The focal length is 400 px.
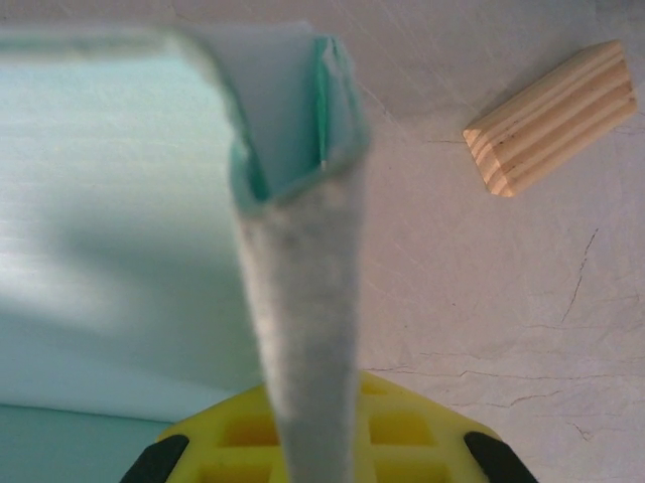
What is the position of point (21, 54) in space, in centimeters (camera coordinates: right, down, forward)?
(-8.1, -5.1, 10.7)

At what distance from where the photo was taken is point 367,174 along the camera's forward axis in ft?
0.484

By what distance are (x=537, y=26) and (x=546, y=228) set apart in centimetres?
8.1

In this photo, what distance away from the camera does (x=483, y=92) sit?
0.150 meters

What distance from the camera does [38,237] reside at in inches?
4.86

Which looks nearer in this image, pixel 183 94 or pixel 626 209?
pixel 183 94

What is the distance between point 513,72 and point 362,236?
0.086 m

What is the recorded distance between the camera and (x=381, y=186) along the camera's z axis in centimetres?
15.1

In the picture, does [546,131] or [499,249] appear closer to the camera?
[546,131]

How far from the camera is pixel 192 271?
12.6 cm

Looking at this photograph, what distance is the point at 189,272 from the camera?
12.6 cm

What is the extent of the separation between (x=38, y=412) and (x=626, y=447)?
283 millimetres

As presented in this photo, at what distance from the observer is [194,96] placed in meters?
0.109

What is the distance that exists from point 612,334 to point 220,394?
0.187 meters

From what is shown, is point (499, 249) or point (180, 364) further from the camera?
point (499, 249)

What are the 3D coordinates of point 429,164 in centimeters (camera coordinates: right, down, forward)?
(4.3, -3.0, 15.3)

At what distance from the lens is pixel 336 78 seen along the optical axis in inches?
5.24
